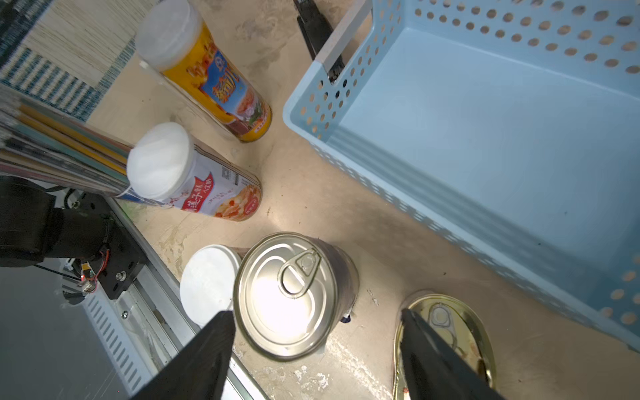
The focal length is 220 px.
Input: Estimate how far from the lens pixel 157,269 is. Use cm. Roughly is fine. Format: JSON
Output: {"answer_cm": 32}
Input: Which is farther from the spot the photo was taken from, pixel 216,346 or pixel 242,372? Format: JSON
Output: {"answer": "pixel 242,372"}
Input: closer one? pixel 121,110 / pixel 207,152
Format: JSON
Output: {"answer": "pixel 207,152"}
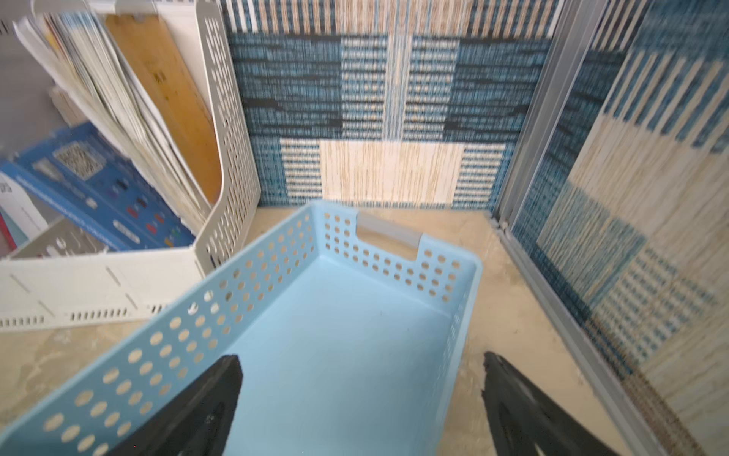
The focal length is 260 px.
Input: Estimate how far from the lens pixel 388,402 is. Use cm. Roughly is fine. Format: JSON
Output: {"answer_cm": 23}
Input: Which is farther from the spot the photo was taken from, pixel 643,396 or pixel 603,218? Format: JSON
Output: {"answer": "pixel 603,218"}
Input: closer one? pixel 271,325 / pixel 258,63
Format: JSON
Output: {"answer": "pixel 271,325"}
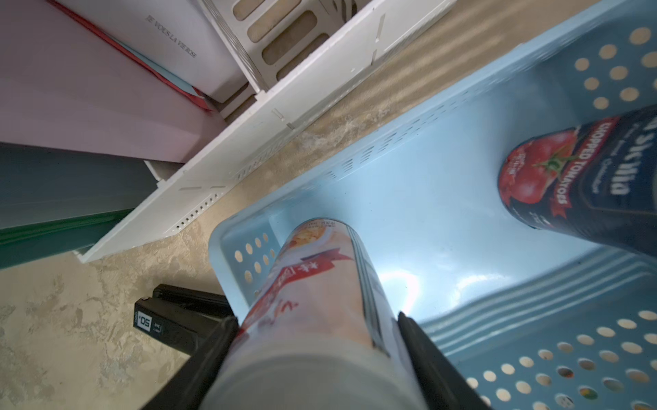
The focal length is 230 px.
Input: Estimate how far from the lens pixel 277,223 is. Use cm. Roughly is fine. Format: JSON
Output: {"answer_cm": 21}
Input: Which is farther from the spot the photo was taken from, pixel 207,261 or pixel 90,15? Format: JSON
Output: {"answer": "pixel 207,261"}
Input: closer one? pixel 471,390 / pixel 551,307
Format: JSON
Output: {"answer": "pixel 471,390"}
